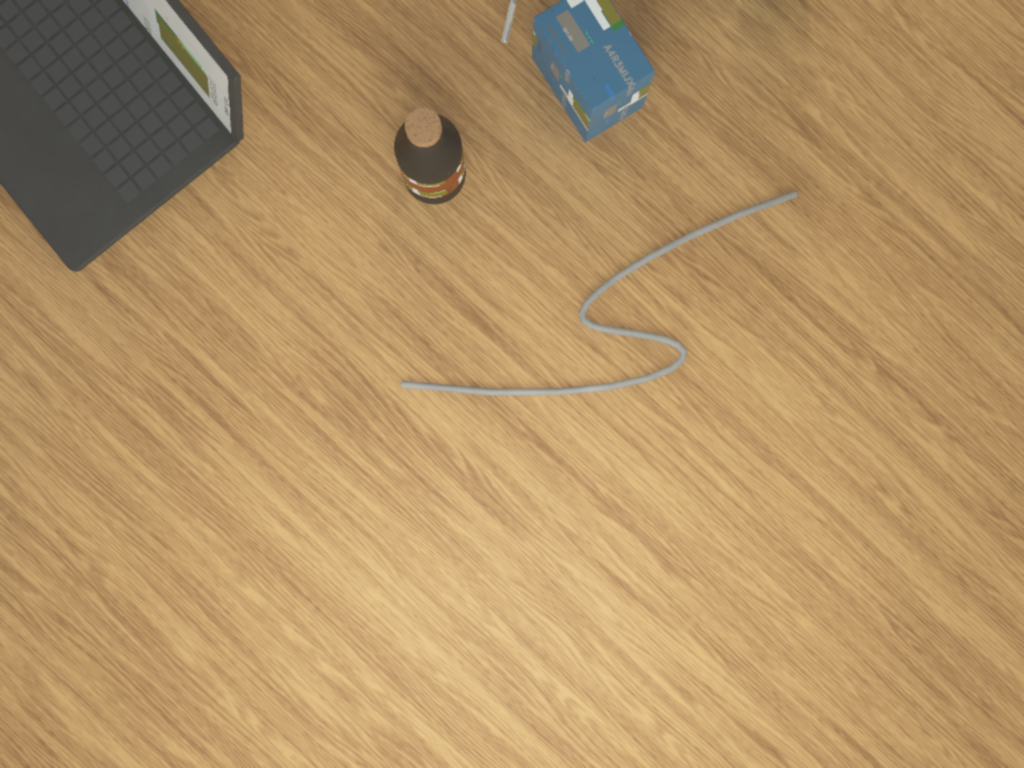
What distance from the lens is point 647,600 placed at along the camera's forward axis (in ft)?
5.838

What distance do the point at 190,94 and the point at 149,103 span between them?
0.040 m

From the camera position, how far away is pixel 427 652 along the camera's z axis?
177.6 cm

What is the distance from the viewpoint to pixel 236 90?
5.396 feet

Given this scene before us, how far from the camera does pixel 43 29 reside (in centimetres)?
179.9

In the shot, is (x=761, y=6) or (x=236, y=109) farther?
(x=761, y=6)

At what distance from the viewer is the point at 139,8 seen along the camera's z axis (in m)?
1.751

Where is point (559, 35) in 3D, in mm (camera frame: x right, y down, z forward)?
(42, -305, 1656)

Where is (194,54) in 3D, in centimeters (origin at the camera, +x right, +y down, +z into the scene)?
(-28.1, -29.2, 167.7)

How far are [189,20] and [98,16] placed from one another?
0.724 ft

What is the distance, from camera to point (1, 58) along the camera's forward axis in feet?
5.901

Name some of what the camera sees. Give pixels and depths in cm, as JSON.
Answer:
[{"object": "laptop", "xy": [108, 114], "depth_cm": 179.4}, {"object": "bottle", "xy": [430, 156], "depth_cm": 162.7}]

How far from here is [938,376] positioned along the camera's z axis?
70.55 inches

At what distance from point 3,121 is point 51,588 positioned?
1.457ft

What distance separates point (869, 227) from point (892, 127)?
9.9cm

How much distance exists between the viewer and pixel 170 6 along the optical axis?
64.02 inches
